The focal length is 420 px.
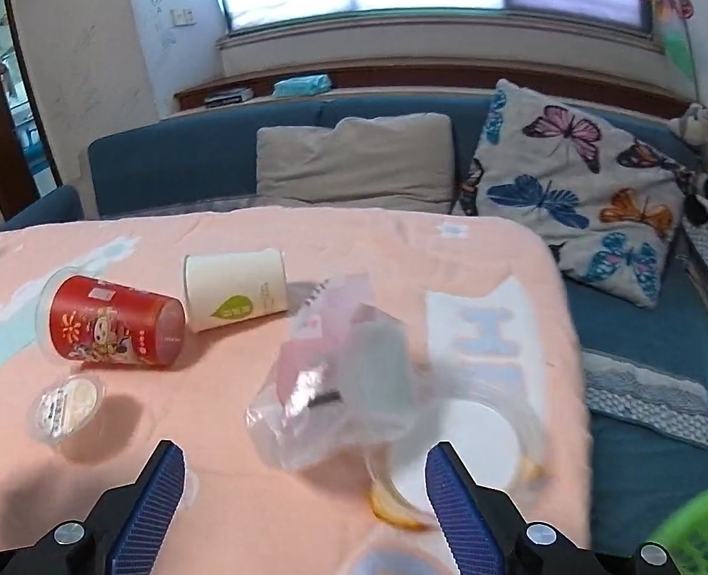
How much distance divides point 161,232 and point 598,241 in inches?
35.82

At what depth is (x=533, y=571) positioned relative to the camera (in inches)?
2.51

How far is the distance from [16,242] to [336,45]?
1.567 meters

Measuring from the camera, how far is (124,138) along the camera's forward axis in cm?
142.0

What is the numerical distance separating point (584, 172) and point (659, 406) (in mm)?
592

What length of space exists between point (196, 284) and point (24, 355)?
0.244m

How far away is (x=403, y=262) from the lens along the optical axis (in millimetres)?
425

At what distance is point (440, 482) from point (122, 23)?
1.876 m

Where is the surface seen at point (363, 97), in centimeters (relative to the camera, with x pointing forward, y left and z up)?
(119.5, -4.1, 57.7)

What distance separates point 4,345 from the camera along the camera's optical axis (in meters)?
0.377

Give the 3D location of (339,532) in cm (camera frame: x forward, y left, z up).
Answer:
(20.0, 0.5, -13.0)

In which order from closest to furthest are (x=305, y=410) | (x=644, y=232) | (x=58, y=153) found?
(x=305, y=410), (x=644, y=232), (x=58, y=153)

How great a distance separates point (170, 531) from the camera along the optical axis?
19.9 cm

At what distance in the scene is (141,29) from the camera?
4.312 ft

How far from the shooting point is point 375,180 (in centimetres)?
111.9

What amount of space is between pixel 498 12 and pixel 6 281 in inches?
75.86

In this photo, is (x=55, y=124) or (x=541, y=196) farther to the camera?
(x=55, y=124)

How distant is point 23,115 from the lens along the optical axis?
221.6cm

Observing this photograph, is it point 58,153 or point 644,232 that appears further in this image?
point 58,153

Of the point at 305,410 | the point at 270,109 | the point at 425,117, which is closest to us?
the point at 305,410

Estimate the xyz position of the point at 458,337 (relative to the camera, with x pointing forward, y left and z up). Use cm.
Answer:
(32.6, -8.3, -3.8)

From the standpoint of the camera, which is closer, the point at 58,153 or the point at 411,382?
the point at 411,382

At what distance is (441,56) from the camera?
62.66 inches
